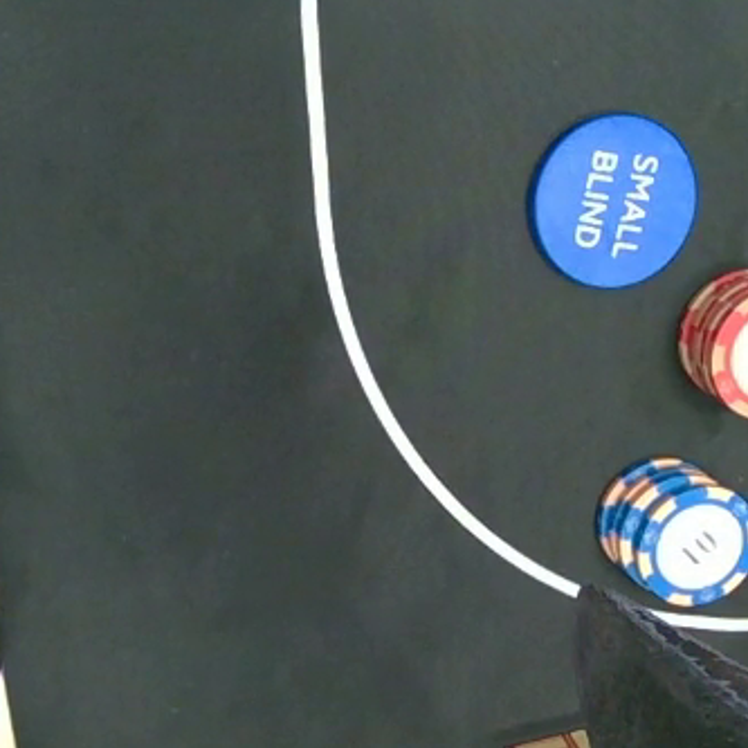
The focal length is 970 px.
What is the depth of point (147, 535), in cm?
29.0
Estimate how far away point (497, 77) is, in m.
0.265
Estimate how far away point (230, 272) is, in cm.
27.1
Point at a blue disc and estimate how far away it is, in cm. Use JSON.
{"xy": [614, 189], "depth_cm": 27.4}
